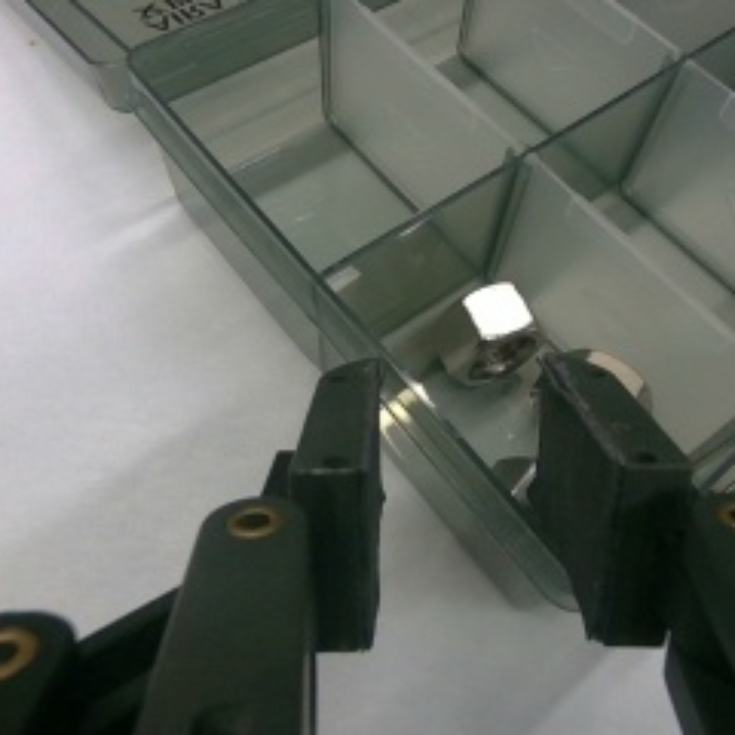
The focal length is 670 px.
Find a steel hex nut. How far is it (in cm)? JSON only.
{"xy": [488, 335], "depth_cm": 11.9}
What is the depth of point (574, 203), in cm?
12.2
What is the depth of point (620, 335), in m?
0.13
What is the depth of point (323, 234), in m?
0.16
